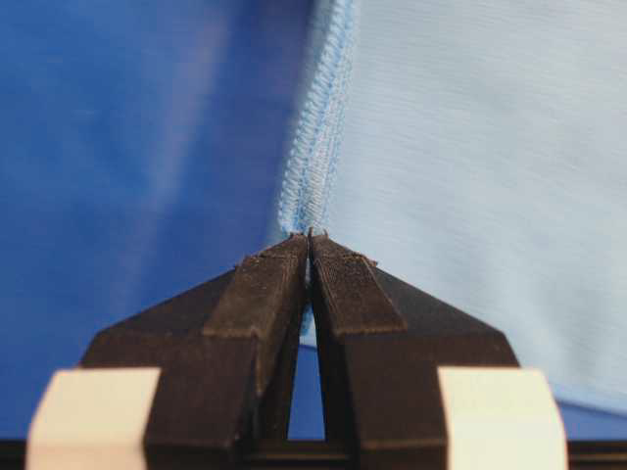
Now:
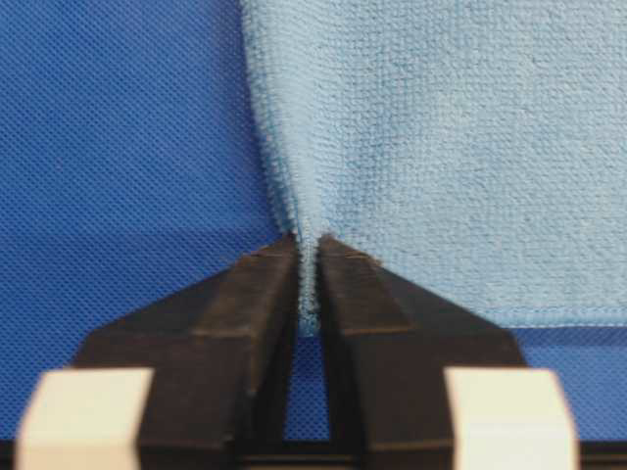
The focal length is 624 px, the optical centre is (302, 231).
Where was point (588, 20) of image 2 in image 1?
out of view
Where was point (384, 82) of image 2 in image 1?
out of view
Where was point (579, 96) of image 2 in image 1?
out of view
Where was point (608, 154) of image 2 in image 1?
out of view
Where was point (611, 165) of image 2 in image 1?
out of view
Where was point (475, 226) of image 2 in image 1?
out of view
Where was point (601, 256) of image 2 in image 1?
out of view
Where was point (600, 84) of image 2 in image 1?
out of view
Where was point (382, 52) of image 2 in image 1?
out of view
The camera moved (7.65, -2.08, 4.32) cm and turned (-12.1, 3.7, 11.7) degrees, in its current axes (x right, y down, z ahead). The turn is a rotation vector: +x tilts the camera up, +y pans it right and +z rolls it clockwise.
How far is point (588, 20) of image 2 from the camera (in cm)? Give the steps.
In image 1: out of view, so can't triangulate
Estimated depth ≈ 16.3 cm
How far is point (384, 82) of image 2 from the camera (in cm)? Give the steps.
In image 1: out of view, so can't triangulate
Estimated depth ≈ 16.5 cm
